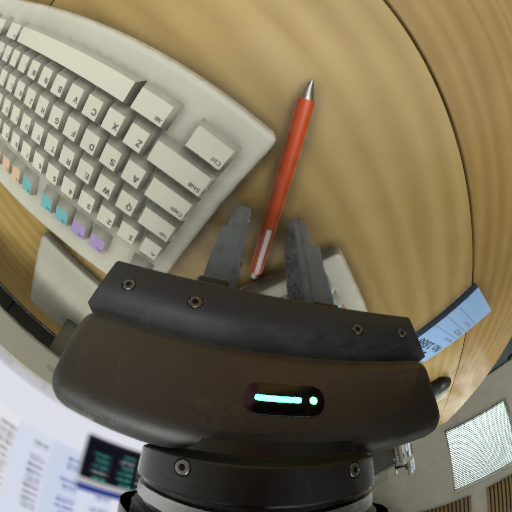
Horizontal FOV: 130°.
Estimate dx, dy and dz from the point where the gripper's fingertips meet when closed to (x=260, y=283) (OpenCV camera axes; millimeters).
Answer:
(-5, 43, 26)

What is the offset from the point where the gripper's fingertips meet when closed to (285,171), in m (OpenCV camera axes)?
(0.009, -0.027, -0.030)

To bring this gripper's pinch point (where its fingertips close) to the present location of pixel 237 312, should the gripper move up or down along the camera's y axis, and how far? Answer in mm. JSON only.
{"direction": "down", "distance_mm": 37}

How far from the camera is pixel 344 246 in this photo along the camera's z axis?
0.528 feet

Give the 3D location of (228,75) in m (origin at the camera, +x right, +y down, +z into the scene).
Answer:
(-0.015, -0.101, 0.097)

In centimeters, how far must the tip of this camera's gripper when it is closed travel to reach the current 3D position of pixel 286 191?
2.9

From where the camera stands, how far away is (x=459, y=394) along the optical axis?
58.0 centimetres

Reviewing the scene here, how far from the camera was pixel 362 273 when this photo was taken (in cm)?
17.6

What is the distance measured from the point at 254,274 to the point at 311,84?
0.444 feet

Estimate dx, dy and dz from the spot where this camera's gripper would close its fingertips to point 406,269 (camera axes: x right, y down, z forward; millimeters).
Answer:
(127, 33, 20)

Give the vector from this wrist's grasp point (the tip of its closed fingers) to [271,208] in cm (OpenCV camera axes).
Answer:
(0.1, -0.8, -1.4)

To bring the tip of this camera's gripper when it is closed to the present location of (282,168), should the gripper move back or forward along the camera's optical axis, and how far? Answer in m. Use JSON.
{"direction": "back", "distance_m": 0.030}

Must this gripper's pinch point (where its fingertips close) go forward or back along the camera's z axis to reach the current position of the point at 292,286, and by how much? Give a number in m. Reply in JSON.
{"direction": "back", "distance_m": 0.043}

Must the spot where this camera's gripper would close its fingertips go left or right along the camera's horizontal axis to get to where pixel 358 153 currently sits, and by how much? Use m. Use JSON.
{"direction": "right", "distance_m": 0.055}

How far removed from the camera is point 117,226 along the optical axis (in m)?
0.135

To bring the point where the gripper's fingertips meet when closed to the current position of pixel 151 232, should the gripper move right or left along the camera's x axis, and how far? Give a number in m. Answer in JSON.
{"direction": "left", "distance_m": 0.076}

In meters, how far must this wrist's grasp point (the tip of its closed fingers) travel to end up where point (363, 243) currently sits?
0.075

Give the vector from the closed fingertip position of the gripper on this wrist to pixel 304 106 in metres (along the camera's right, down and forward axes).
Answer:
(0.017, -0.057, -0.053)
